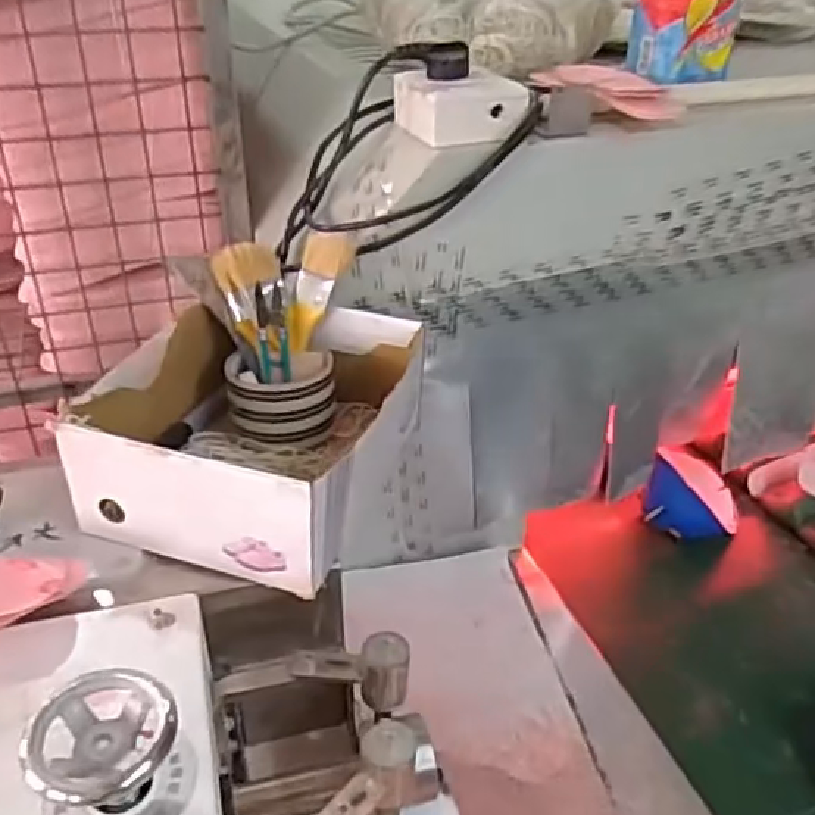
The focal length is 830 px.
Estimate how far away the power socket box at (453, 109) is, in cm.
68.5
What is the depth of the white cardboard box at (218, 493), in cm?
60.0
